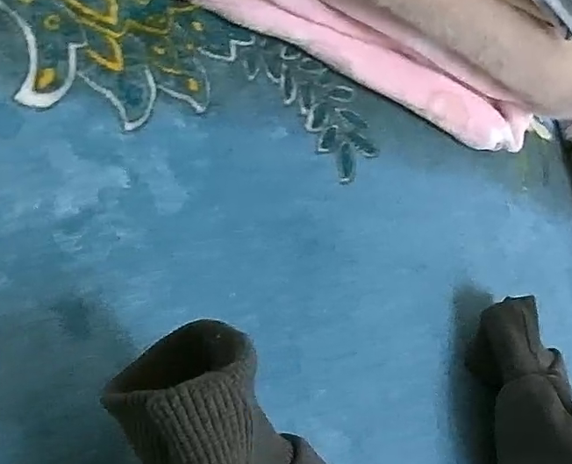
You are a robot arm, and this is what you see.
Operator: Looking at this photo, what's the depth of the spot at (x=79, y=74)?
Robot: 0.221 m
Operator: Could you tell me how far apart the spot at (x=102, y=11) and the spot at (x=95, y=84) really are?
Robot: 0.046 m
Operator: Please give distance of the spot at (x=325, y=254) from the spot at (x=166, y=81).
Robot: 0.114 m
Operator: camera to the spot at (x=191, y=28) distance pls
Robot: 0.268 m
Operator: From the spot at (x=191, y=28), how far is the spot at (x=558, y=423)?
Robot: 0.284 m
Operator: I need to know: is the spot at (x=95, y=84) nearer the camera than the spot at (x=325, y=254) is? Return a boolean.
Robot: true
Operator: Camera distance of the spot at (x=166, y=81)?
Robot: 0.247 m
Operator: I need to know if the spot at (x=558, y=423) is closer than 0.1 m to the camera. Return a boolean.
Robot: false
